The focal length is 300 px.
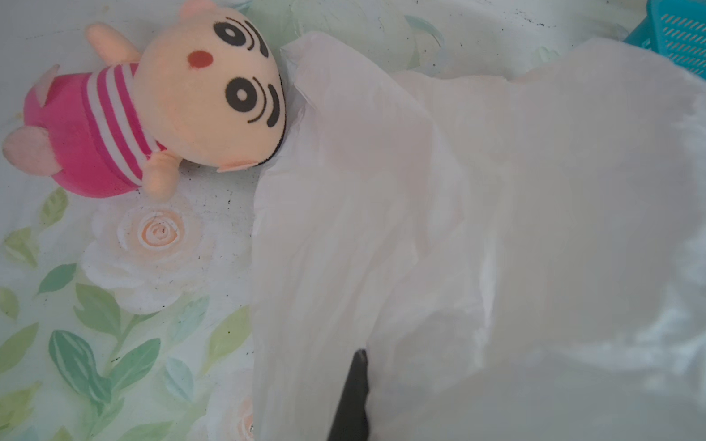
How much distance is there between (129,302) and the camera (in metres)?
0.264

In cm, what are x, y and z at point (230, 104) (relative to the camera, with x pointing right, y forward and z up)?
(-8.6, 21.4, 7.7)

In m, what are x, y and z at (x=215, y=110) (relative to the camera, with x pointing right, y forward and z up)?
(-0.094, 0.211, 0.072)

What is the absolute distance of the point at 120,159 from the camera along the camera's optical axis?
22.7 cm

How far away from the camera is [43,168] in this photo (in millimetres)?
232

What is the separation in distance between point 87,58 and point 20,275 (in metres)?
0.180

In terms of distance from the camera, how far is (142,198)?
26.9 cm

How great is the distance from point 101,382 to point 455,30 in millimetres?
488

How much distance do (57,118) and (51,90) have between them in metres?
0.024

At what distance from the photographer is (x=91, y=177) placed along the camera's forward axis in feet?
0.761

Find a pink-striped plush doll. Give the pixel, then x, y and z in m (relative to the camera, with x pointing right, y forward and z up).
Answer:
(162,110), at (-0.126, 0.205, 0.069)

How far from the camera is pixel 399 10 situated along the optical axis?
0.349 metres

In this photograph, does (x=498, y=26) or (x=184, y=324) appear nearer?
(x=184, y=324)

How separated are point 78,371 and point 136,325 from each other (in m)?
0.047

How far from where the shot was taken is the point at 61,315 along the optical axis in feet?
0.844

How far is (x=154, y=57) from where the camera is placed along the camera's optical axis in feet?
0.673

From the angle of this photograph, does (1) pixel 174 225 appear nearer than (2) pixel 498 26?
Yes
